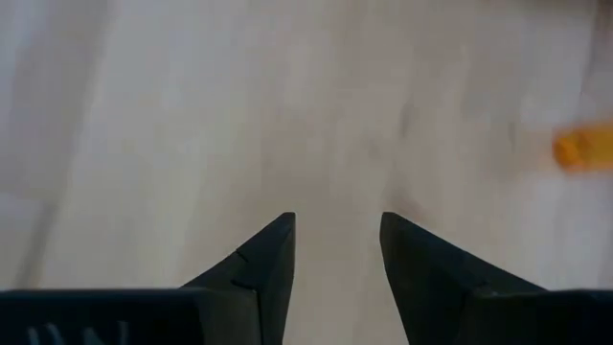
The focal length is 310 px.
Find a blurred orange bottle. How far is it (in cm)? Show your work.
Pixel: (584, 149)
Opposite edges: (582, 124), (584, 170)
Size in the image = √((584 − 582)² + (170 − 124)²) = 46 px
True size ≈ 3.5 cm
Distance = focal length × true size / size in the image = 310 × 3.5 / 46 = 23.6 cm
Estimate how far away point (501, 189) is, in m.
0.247
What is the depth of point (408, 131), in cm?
24.3
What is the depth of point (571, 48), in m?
0.252
